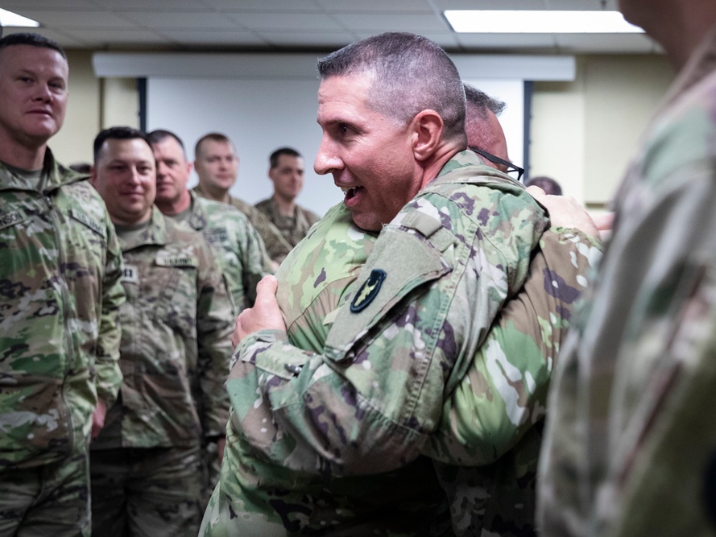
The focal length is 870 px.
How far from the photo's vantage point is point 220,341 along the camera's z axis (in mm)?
3553

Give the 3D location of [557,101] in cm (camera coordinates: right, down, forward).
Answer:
(191, -160, 833)

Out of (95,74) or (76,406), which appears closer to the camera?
(76,406)

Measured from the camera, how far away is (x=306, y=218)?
707cm

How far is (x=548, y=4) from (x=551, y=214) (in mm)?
5228

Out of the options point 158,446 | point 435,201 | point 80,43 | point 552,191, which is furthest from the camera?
point 80,43

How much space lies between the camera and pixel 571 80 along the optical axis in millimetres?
8147

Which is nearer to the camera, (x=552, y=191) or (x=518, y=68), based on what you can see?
(x=552, y=191)

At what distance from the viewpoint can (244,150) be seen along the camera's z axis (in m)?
8.62

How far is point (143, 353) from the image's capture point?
129 inches

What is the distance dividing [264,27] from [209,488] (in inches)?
181

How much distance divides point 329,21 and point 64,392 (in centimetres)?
515

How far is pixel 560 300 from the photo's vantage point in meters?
1.35

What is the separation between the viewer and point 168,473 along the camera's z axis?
3.31 m

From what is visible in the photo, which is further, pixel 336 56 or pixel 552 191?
pixel 552 191

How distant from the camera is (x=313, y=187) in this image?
339 inches

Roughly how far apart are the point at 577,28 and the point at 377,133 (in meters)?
6.20

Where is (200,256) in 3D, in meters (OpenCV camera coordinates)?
(-0.64, -0.05, 3.55)

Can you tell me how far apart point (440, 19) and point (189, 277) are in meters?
4.24

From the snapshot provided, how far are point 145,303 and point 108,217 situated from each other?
0.48m

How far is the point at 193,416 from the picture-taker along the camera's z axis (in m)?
3.38

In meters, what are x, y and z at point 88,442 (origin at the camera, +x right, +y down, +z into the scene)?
(-0.84, 0.54, 2.68)

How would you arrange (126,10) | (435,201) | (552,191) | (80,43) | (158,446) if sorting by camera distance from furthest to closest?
1. (80,43)
2. (126,10)
3. (552,191)
4. (158,446)
5. (435,201)
